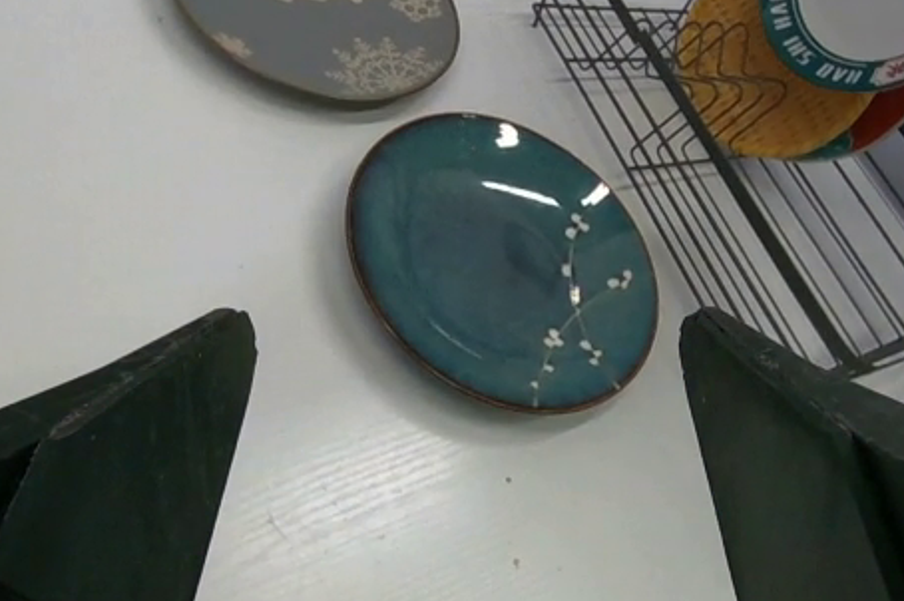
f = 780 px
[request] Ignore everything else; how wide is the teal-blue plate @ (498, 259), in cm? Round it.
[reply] 21cm
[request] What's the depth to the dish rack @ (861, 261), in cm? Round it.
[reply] 70cm
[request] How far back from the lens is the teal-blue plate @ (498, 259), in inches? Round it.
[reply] 20in
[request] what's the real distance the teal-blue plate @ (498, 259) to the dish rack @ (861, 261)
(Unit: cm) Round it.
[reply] 38cm
